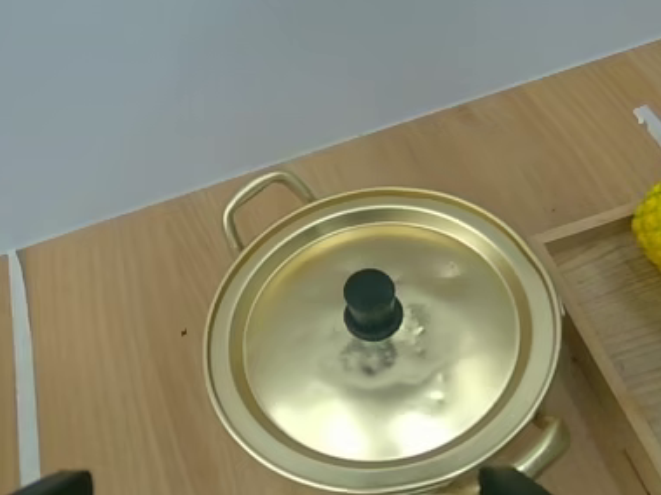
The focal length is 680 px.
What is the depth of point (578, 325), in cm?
36.6
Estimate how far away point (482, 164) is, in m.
0.466
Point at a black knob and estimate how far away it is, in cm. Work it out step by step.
Location: (375, 302)
Endpoints: (374, 269), (374, 342)
Apparent span = 342 - 269 = 73 px
True span ≈ 3.4 cm
Distance = focal length · true span / apparent span = 680 · 3.4 / 73 = 31.7 cm
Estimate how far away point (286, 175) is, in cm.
36.6
